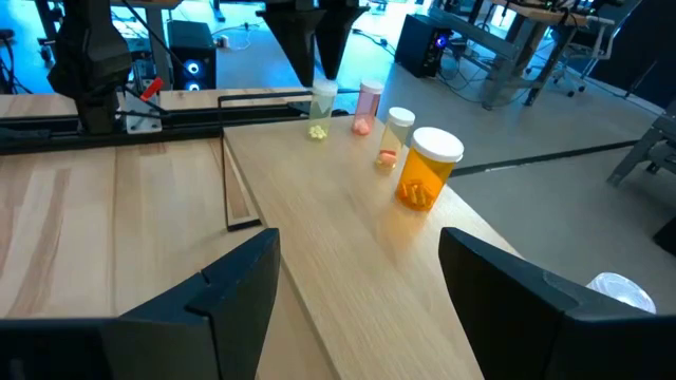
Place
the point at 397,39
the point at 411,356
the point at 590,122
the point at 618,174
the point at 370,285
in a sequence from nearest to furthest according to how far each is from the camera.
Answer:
the point at 411,356, the point at 370,285, the point at 618,174, the point at 590,122, the point at 397,39

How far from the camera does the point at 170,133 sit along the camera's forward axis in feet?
1.845

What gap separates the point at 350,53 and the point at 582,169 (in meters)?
2.285

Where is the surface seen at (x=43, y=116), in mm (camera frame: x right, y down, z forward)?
(-459, -109, 533)

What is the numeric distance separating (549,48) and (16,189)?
385.7 cm

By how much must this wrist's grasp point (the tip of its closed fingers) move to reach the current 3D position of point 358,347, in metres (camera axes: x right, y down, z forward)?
(0.003, 0.080, 0.099)

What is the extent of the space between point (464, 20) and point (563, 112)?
127.9 cm

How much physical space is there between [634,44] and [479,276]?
477.0cm

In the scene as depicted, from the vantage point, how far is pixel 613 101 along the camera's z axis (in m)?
3.732

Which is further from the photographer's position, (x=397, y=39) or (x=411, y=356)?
(x=397, y=39)

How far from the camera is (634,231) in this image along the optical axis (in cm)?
194.6

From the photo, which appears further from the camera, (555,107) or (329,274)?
(555,107)

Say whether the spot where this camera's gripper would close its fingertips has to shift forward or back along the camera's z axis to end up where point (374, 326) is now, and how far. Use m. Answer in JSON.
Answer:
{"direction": "forward", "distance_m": 0.112}

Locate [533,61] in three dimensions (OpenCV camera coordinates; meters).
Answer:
(1.903, -1.192, 3.260)

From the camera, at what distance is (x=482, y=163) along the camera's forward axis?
2.236 metres

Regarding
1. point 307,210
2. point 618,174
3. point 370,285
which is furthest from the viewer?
point 618,174

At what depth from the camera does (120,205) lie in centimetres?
44.8

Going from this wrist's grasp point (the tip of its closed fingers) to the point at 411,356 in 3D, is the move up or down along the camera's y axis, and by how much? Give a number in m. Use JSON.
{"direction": "down", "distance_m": 0.086}

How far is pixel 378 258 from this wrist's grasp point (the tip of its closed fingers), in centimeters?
16.4

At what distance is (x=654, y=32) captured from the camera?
10.969ft

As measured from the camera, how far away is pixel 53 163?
0.485m

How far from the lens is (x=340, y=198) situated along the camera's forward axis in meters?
0.313

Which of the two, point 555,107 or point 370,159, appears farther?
point 555,107

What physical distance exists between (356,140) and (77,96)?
40.1 cm

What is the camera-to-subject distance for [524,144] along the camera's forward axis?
2559mm

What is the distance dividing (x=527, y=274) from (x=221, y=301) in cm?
6.3

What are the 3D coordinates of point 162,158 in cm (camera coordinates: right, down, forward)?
(-27.2, -4.2, 53.5)
